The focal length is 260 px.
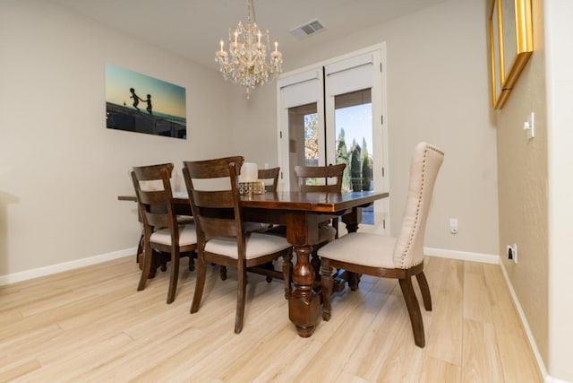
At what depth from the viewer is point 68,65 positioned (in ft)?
8.84

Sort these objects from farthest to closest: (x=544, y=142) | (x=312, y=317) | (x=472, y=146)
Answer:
(x=472, y=146) > (x=312, y=317) > (x=544, y=142)

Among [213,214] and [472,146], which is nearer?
[213,214]

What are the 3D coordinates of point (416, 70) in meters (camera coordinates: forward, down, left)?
(2.87, -1.32, -1.42)

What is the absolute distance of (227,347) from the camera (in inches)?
52.2

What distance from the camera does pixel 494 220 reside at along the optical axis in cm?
250

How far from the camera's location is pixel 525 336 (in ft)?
4.33

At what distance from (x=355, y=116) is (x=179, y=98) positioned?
2.44m

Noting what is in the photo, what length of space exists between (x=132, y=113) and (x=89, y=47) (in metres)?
0.75

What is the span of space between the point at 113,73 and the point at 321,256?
318 centimetres

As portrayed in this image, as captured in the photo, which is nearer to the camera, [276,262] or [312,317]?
[312,317]

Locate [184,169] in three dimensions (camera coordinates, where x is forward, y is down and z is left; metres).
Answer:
(1.53, -0.13, 0.59)

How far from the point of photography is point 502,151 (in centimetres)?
217

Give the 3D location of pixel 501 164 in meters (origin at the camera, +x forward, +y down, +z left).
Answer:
(2.22, -0.23, -1.82)

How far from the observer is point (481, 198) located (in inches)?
101

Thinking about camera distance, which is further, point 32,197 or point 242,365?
point 32,197

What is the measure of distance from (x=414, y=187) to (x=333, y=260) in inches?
22.9

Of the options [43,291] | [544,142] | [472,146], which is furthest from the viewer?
[472,146]

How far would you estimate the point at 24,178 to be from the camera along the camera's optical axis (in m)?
2.42

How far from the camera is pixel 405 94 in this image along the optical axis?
2.94 meters

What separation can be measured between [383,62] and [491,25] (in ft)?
3.33

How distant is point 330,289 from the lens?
1553 mm

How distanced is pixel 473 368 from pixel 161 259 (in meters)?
2.36
